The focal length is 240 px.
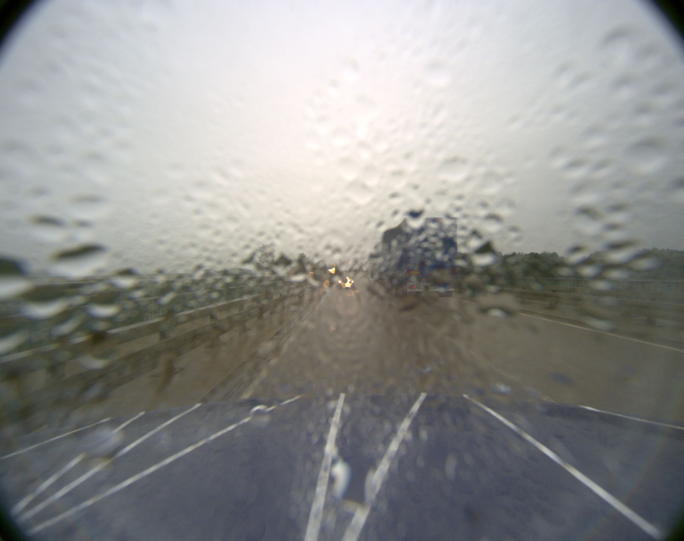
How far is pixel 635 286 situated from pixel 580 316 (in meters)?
1.47

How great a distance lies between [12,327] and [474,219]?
12.8 m

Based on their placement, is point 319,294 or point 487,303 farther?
point 319,294

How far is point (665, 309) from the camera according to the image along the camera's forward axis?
5.98 m

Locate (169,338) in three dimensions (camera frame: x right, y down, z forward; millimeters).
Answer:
(-2588, 975, 3579)

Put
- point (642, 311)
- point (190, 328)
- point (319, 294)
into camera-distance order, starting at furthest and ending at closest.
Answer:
point (319, 294), point (642, 311), point (190, 328)

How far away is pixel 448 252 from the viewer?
10.1 m

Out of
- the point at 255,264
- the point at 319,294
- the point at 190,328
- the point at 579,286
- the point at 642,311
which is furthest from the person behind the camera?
the point at 255,264

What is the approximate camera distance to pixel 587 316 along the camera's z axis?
721 cm

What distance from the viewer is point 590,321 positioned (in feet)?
22.5

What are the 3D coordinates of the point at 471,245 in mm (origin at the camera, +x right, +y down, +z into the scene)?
(5438, -1171, 10203)

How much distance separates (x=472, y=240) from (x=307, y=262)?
46.0 m

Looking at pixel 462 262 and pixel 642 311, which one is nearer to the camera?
pixel 642 311

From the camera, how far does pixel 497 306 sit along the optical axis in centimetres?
1008

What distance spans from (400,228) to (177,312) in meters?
9.97

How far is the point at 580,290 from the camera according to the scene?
8.19m

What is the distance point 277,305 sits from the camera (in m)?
8.71

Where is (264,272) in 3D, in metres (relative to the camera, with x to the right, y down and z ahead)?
(-11.44, -0.13, 34.75)

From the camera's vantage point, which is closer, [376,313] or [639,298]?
[639,298]

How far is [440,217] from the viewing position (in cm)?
1004

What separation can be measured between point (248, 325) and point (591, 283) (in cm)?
1067

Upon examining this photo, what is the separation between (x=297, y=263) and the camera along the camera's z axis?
5420 cm

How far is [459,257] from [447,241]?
2.66 ft
